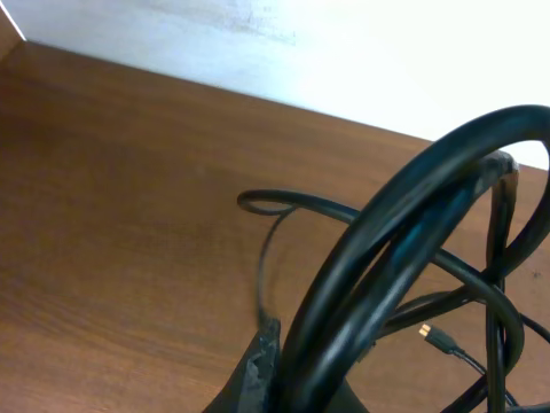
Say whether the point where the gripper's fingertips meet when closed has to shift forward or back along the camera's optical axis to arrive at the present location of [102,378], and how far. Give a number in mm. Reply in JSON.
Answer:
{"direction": "forward", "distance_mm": 330}

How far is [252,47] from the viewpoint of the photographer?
0.549 meters

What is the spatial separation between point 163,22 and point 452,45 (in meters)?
0.406

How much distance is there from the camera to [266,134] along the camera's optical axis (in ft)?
1.944

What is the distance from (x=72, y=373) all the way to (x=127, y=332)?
0.068 metres

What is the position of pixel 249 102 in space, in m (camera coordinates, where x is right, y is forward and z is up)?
(-0.042, 0.622, 0.172)

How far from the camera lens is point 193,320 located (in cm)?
45.6

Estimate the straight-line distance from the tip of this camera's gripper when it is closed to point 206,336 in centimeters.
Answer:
38.3

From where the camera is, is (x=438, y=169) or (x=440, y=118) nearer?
(x=438, y=169)

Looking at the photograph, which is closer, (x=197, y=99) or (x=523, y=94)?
(x=523, y=94)

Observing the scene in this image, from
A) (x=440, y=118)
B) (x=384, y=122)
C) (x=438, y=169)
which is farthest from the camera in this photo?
(x=384, y=122)

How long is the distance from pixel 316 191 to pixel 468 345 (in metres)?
0.285

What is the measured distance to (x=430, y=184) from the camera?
6.9 cm

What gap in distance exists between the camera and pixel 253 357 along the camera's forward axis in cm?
7.1

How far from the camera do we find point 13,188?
53.2cm

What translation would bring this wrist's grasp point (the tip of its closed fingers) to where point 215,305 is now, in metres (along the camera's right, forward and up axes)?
(-0.077, 0.371, -0.089)

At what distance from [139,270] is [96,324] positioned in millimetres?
77

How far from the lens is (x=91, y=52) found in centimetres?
65.6

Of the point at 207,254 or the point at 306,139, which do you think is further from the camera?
the point at 306,139

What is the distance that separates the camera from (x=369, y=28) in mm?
469

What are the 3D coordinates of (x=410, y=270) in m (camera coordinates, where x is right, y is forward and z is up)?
(0.025, 0.068, -0.012)

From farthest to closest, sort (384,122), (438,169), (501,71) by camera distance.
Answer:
1. (384,122)
2. (501,71)
3. (438,169)

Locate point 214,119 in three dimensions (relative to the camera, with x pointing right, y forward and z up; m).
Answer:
(-0.095, 0.603, 0.139)

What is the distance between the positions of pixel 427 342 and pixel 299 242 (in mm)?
206

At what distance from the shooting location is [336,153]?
22.87 inches

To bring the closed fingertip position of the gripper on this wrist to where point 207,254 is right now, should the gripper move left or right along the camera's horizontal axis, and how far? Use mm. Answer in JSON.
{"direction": "left", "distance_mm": 92}

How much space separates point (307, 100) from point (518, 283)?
414 millimetres
